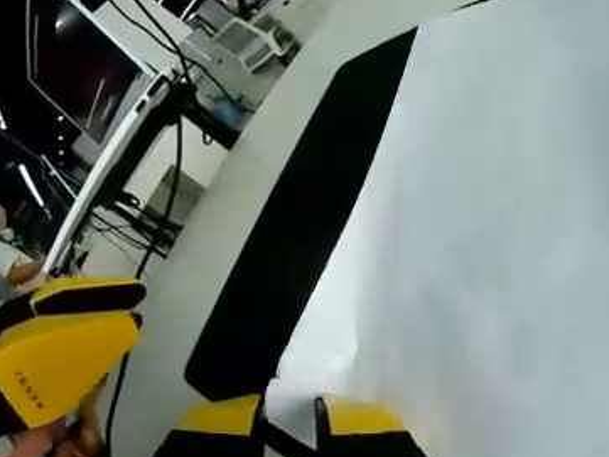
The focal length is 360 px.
What's the depth to the spot at pixel (204, 424)? Round it.
Answer:
About 3 inches
The spot at pixel (528, 348) vs the spot at pixel (429, 29): is the first one nearer the camera? (Y/N)
Answer:
Y
Compared with the spot at pixel (123, 420), is the spot at pixel (461, 413) closer to the camera? (Y/N)
Answer:
Y
How far does the camera sit from the spot at pixel (533, 410)? Round it.
Answer:
About 3 inches
distance the spot at pixel (123, 420) and the spot at pixel (461, 413)
Round it.
Answer:
About 11 inches
the depth at the spot at pixel (564, 127)? Round it.
Answer:
About 4 inches
